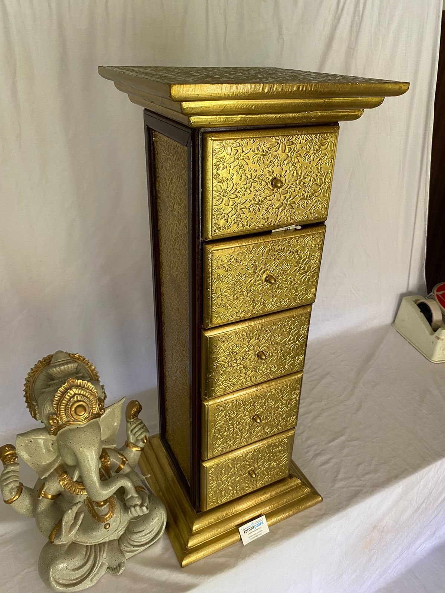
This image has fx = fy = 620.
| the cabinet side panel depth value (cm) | 128 |
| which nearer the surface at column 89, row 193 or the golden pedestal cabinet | golden pedestal cabinet |
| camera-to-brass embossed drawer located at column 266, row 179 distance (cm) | 108 |
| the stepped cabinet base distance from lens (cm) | 140 |
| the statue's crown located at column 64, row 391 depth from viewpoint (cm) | 114 |
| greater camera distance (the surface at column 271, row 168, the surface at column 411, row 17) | surface at column 411, row 17 |
